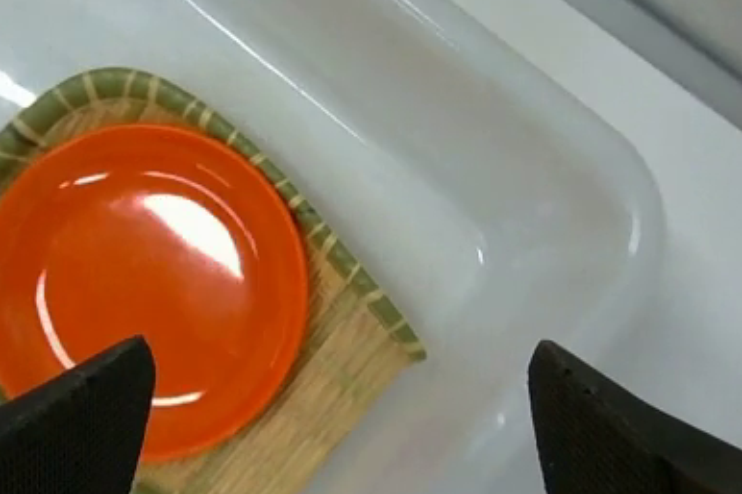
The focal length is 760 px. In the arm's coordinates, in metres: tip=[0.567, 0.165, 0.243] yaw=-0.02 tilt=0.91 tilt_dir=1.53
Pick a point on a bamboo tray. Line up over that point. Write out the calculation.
Bamboo tray: at (333, 379)
Spot straight below the gripper: (345, 314)
Offset right in the picture ≈ -0.005 m
Offset up in the picture ≈ -0.030 m
Picture right, in the arm's axes = (cos(yaw), sin(yaw)) = (cos(-0.02), sin(-0.02)) = (1.000, -0.020)
Picture up, in the arm's axes = (-sin(yaw), cos(yaw)) = (0.020, 1.000)
Move = offset right × picture right + offset up × picture up = -0.005 × (1.000, -0.020) + (-0.030) × (0.020, 1.000) = (-0.006, -0.030) m
Goal = tip + move = (0.567, 0.165) + (-0.006, -0.030) = (0.561, 0.135) m
Length of the move = √((-0.006)² + (-0.030)²) = 0.031 m
Lined up before the move (within 0.02 m)? 0.031 ≥ 0.02, so no
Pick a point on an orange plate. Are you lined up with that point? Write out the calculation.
Orange plate: at (141, 279)
Spot straight below the gripper: (345, 314)
Offset right in the picture ≈ -0.093 m
Offset up in the picture ≈ 0.015 m
Picture right, in the arm's axes = (cos(yaw), sin(yaw)) = (cos(-0.02), sin(-0.02)) = (1.000, -0.020)
Picture up, in the arm's axes = (-sin(yaw), cos(yaw)) = (0.020, 1.000)
Move = offset right × picture right + offset up × picture up = -0.093 × (1.000, -0.020) + 0.015 × (0.020, 1.000) = (-0.093, 0.017) m
Goal = tip + move = (0.567, 0.165) + (-0.093, 0.017) = (0.474, 0.182) m
Length of the move = √((-0.093)² + 0.017²) = 0.095 m
Lined up (within 0.02 m)? 0.095 ≥ 0.02, so no
